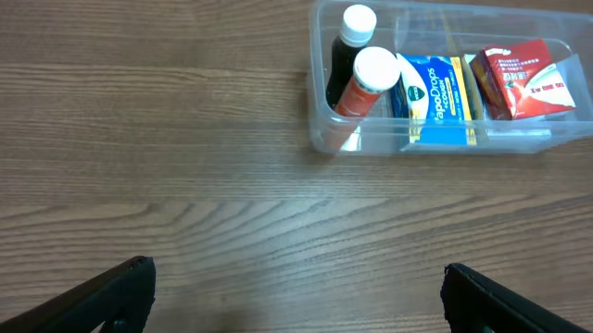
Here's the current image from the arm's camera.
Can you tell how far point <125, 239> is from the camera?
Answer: 0.288 meters
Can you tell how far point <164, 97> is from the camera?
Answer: 0.337 meters
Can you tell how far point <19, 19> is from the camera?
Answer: 0.344 meters
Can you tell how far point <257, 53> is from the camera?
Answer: 0.369 meters
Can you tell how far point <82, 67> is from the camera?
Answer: 0.336 meters
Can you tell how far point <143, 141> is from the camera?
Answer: 0.319 meters
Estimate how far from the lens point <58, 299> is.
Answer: 0.065 meters
